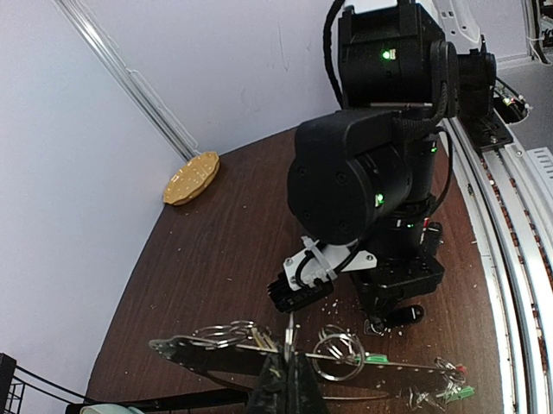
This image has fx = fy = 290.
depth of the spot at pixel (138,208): 69.8 cm
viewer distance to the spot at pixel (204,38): 59.8 cm
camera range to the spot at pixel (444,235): 32.7 cm
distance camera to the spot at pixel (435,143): 18.5 cm
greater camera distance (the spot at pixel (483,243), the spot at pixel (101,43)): The spot at pixel (101,43)
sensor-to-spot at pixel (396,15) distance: 15.0 cm
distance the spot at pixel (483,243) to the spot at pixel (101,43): 95.7 cm
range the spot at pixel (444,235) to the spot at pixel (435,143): 18.6 cm
